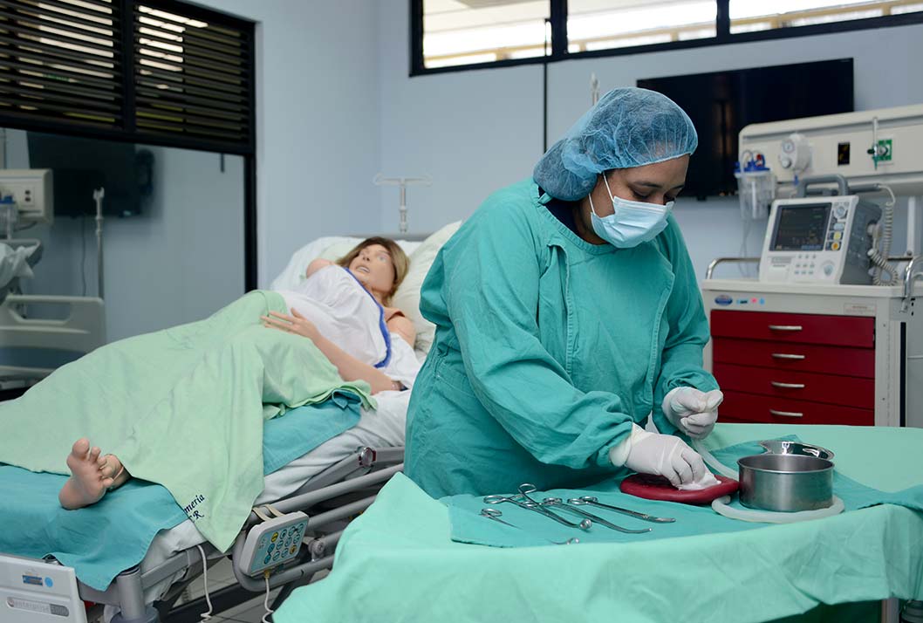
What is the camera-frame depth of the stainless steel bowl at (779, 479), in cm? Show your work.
Edge pixels: (738, 483), (833, 483)
Real size across the view ≈ 12.1 cm
Size in the image = 833 - 738 = 95 px
Focal length ≈ 860 px
Distance from the camera = focal length · real size / size in the image = 860 · 12.1 / 95 = 109.5 cm
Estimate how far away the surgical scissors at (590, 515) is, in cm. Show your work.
Edge pixels: (545, 499), (644, 533)
Real size across the view ≈ 13.5 cm
Size in the image = √((644 - 545)² + (533 - 499)²) = 105 px
Distance from the camera = focal length · real size / size in the image = 860 · 13.5 / 105 = 110.6 cm
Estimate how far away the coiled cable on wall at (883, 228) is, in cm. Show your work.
Edge pixels: (881, 184), (883, 280)
Real size across the view ≈ 33.8 cm
Size in the image = √((883 - 881)² + (280 - 184)²) = 96 px
Distance from the camera = focal length · real size / size in the image = 860 · 33.8 / 96 = 302.8 cm
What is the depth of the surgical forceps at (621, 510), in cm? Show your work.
Edge pixels: (571, 498), (675, 521)
Real size across the view ≈ 13.9 cm
Size in the image = √((675 - 571)² + (521 - 498)²) = 107 px
Distance from the camera = focal length · real size / size in the image = 860 · 13.9 / 107 = 111.7 cm
